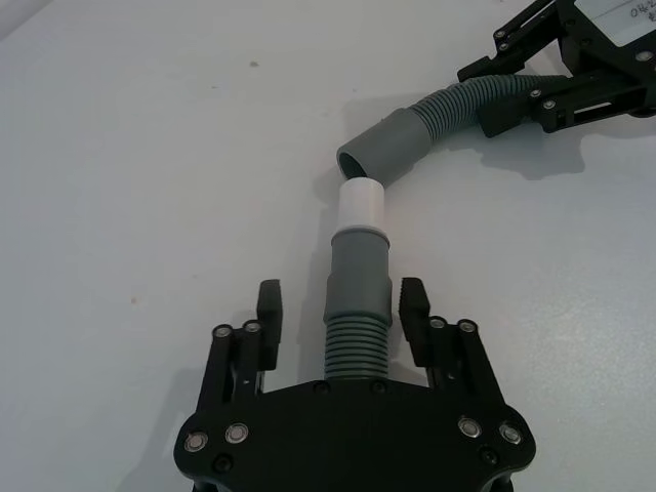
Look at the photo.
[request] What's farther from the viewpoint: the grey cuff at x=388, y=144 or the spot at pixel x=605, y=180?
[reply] Out of the grey cuff at x=388, y=144 and the spot at pixel x=605, y=180, the one further from the camera is the spot at pixel x=605, y=180.
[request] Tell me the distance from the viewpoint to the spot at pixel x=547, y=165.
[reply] From the lens, the spot at pixel x=547, y=165 is about 224 mm away.
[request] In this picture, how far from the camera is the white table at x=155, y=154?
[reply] The white table at x=155, y=154 is at a depth of 215 mm.
